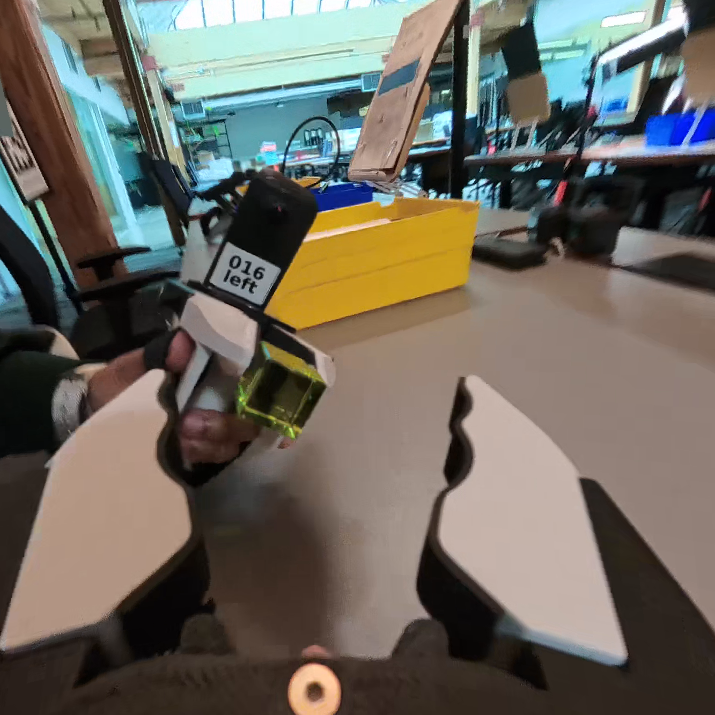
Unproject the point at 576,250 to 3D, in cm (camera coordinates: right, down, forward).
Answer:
(32.1, -15.3, 69.8)

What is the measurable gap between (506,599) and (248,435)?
0.20m

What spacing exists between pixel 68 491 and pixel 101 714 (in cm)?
4.4

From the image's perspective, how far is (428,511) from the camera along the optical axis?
0.25 m

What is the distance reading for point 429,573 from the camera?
73 mm

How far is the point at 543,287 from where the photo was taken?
1.896 ft

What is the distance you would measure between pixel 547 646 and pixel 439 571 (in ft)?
0.06

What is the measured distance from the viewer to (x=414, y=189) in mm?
4406

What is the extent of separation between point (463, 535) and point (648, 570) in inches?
1.14

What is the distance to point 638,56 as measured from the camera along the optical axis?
195.1 cm

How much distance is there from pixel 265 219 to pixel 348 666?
0.856 feet

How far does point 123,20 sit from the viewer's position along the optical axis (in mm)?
4883

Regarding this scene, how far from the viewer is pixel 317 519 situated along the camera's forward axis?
246 mm

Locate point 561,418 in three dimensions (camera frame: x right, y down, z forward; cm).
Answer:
(14.3, 4.6, 32.1)

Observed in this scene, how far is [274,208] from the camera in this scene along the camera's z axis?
10.67 inches

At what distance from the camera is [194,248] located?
3.697ft

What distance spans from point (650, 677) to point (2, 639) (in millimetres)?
87

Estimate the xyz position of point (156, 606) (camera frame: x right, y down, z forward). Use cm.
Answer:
(-3.1, 3.9, 6.1)
